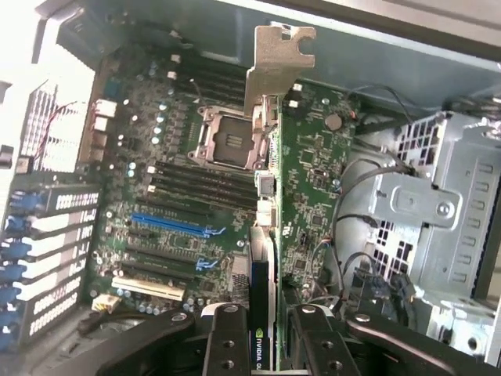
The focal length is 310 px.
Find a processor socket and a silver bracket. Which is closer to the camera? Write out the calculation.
Processor socket: at (228, 145), depth ≈ 37.6 cm
Silver bracket: at (405, 199), depth ≈ 30.8 cm
Compare the depths: 30.8 < 37.6
Answer: silver bracket
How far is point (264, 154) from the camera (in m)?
0.376
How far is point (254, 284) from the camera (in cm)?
12.9
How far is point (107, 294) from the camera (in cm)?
37.9
